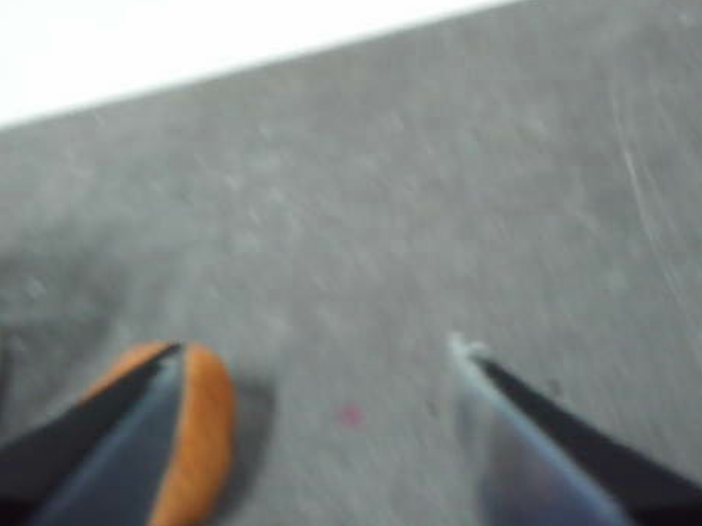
Question: What distance separates the surface at column 368, row 29 from the camera? Answer in a sentence.
Answer: Judging by eye, the surface at column 368, row 29 is 28.5 inches from the camera.

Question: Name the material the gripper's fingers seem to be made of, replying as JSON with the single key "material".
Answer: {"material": "unclear"}

Question: Depth to the table at column 441, row 211, please. Answer in a sentence.
Answer: The table at column 441, row 211 appears at a camera distance of 17.0 inches.

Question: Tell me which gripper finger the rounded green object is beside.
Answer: The rounded object is orange, not green, and it is beside the left finger.

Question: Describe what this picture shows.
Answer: A blurry close-up shows a scuffed surface with a bright white area beyond its edge, two dark gripper fingers at the bottom, and a rounded orange object by the left finger.

